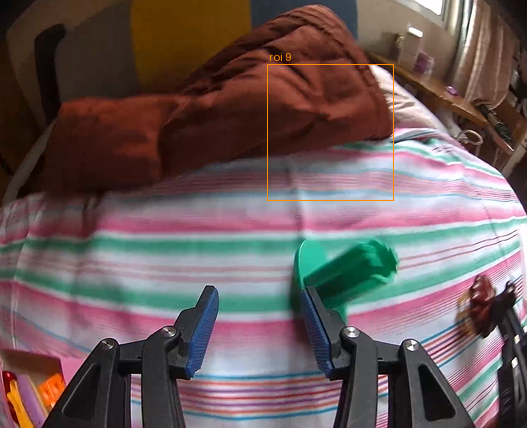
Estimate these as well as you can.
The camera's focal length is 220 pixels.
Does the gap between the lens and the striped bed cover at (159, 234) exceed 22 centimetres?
no
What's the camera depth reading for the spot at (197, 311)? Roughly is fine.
9 centimetres
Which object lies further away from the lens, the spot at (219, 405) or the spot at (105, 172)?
the spot at (105, 172)
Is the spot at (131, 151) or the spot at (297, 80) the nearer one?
the spot at (131, 151)
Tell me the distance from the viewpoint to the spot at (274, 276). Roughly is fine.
15 centimetres
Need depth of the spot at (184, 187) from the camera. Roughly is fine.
19 centimetres
